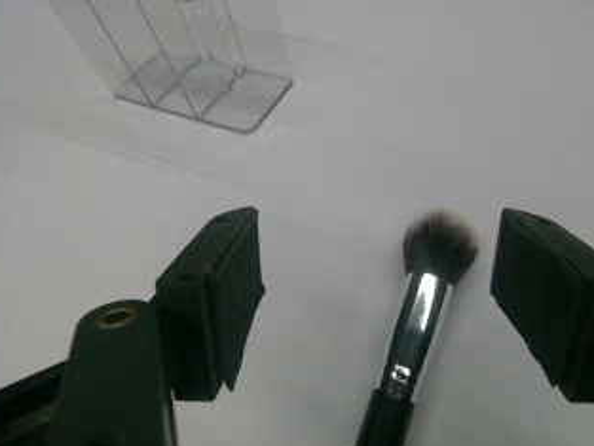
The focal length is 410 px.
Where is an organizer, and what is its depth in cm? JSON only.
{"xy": [186, 55], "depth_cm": 22.3}
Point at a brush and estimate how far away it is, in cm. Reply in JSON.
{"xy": [441, 247], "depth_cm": 17.6}
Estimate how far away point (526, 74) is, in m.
0.27
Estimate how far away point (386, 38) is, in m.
0.30
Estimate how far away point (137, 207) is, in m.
0.24
